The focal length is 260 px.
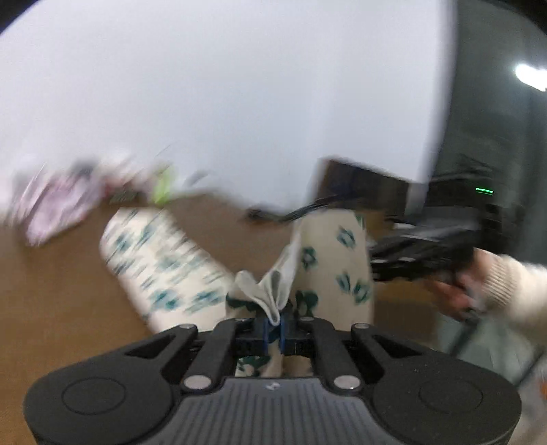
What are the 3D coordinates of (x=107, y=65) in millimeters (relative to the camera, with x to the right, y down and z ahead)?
(-408, -450, 407)

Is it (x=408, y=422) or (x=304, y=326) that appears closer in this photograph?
(x=408, y=422)

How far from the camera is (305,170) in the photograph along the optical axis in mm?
1263

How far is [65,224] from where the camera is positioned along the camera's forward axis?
343mm

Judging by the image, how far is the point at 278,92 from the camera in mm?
897

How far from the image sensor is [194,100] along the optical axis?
65.9cm

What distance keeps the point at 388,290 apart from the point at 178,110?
708mm

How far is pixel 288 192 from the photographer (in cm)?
121.9

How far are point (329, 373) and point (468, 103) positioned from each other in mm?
1953

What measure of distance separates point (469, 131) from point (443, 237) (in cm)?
169.4

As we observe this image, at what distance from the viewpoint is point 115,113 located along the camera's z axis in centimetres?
49.6

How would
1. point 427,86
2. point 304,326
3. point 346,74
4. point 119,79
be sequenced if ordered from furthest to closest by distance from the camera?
point 346,74, point 427,86, point 119,79, point 304,326

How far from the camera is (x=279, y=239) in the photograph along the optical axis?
0.485m

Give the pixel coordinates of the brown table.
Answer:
(51,291)

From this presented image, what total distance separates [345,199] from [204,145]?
53.1 cm

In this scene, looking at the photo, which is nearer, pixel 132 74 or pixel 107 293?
pixel 107 293

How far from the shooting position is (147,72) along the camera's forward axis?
19.75 inches

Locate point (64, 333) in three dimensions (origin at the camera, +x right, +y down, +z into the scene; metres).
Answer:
(-0.197, 0.081, 0.172)
